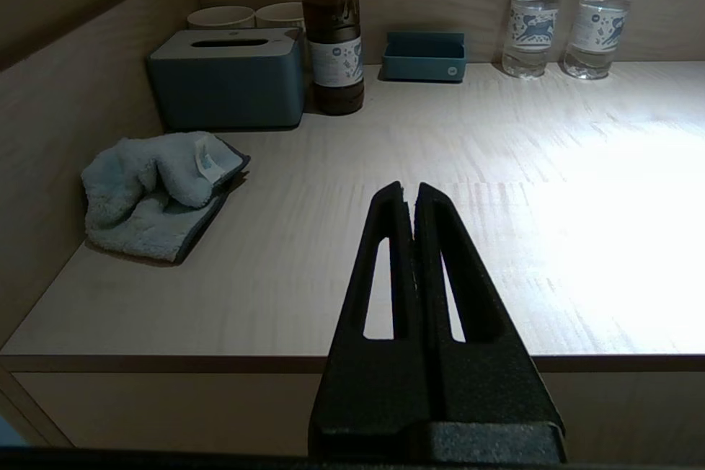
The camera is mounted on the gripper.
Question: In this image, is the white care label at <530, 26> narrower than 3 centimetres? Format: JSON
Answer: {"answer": false}

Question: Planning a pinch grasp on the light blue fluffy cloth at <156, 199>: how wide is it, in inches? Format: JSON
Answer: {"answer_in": 4.5}

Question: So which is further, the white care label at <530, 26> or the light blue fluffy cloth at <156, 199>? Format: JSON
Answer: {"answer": "white care label"}

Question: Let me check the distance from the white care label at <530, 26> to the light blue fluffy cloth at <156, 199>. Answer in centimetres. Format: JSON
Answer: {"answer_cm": 51.1}

